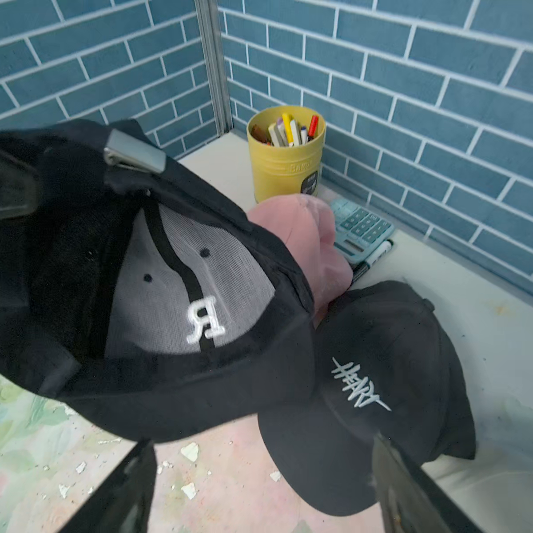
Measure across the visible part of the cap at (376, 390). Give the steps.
Physical size ~ 22.6 cm
Edges: (265, 444), (455, 353)
Apparent size = sqrt((455 - 265)**2 + (444 - 353)**2) = 211 px
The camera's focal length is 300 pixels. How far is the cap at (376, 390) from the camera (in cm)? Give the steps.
Distance = focal length * physical size / apparent size = 300 * 22.6 / 211 = 32.1 cm
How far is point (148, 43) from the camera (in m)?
0.59
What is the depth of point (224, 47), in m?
0.66
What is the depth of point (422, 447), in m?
0.30
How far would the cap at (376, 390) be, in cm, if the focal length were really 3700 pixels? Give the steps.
Distance = focal length * physical size / apparent size = 3700 * 22.6 / 211 = 396.3 cm
